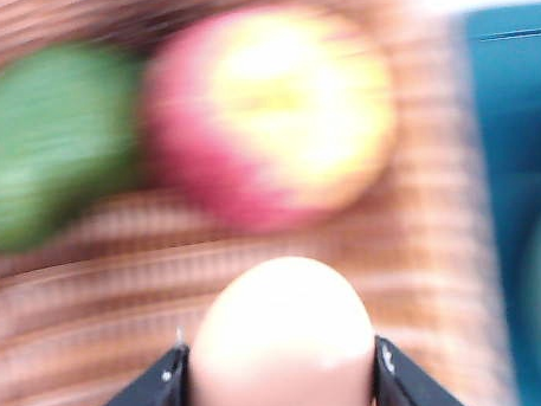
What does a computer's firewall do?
Filters network traffic.
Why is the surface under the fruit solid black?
It isn't black; it's brown with lighter stripes.
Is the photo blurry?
Yes, much of it is.
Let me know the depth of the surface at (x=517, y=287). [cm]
About 24.1 centimetres.
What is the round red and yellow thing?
It looks like an apple.
